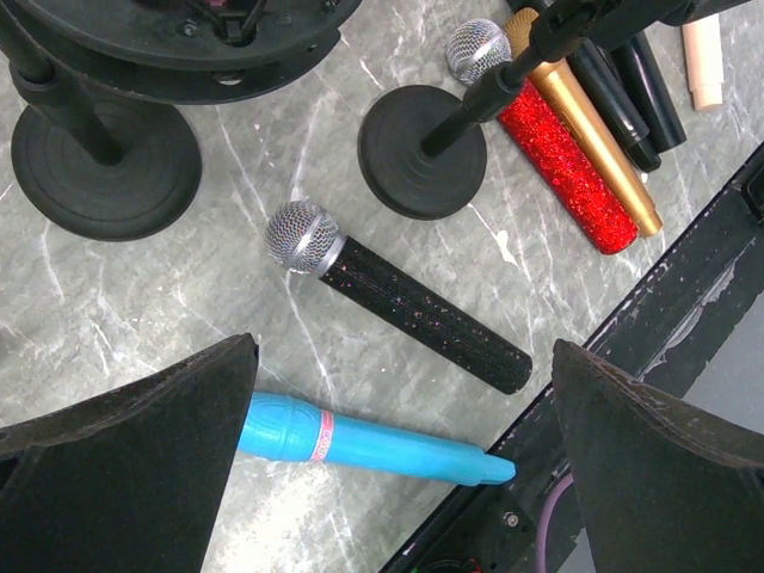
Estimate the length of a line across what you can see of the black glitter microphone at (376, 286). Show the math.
Actual span ≈ 23.6 cm
Endpoints: (272, 217), (524, 385)
Span in pixels = √((524 − 272)² + (385 − 217)²) = 303 px
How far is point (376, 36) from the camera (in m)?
0.420
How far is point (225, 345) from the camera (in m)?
0.131
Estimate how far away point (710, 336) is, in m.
0.534
